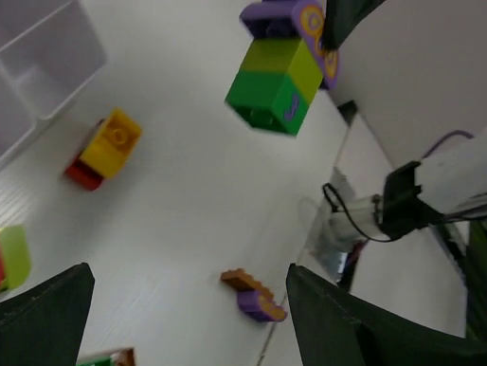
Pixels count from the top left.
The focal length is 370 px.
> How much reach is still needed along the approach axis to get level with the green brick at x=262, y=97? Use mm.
around 87 millimeters
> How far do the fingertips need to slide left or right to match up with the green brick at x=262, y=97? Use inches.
right: 1.4 inches
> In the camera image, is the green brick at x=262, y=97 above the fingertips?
yes
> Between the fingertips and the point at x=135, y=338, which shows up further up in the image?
the fingertips
